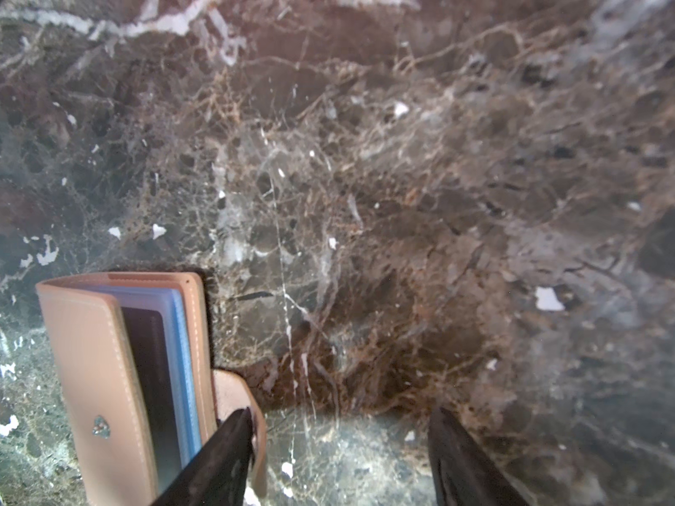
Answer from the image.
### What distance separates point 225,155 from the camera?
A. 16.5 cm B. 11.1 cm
B

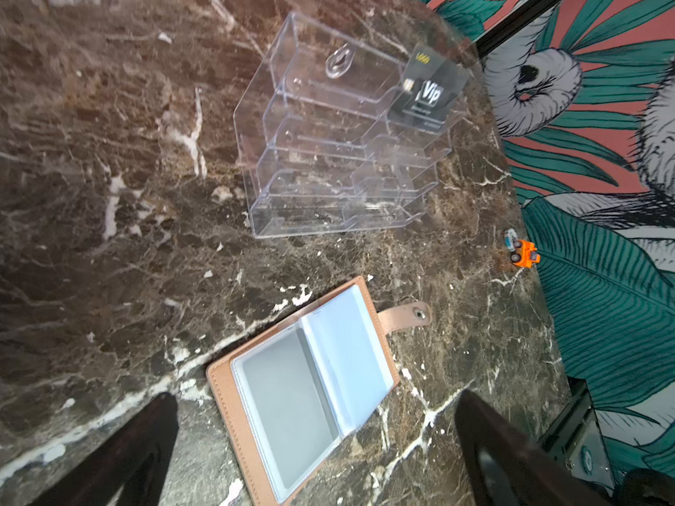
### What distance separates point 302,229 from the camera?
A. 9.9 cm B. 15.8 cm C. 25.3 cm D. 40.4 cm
C

